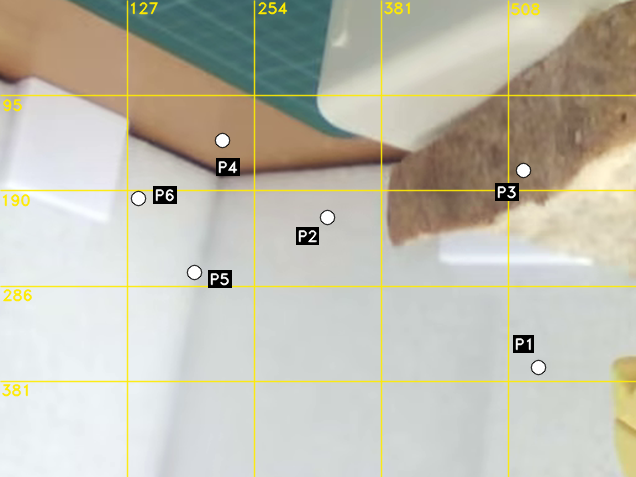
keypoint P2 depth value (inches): 22.6
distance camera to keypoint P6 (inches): 22.9
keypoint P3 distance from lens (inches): 10.0
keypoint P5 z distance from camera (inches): 24.3
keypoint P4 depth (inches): 22.7
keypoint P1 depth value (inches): 18.4
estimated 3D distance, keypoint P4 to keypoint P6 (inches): 2.6
